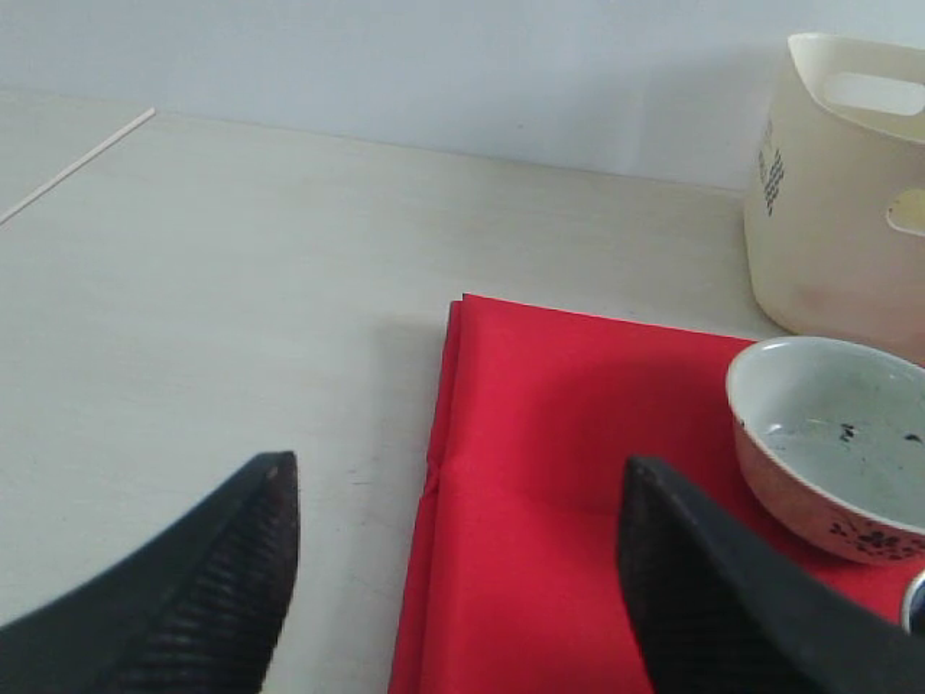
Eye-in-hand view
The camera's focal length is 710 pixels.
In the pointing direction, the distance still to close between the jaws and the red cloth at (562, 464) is 19.6 cm.
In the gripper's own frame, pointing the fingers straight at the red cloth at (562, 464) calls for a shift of 4.8 cm right and 11.7 cm down.
